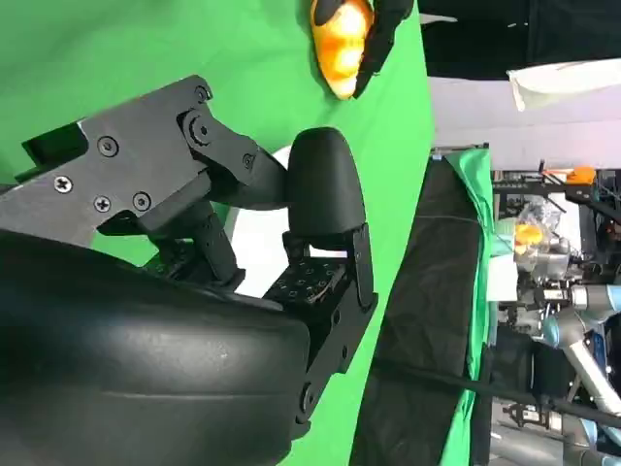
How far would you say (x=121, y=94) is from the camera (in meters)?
0.174

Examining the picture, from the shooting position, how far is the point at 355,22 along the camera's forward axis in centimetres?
30.9

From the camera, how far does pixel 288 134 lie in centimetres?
30.2

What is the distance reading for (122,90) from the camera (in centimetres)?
17.4

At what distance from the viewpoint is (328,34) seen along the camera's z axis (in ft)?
1.015

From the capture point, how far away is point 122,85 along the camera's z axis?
0.174 meters

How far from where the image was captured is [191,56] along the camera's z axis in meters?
0.209
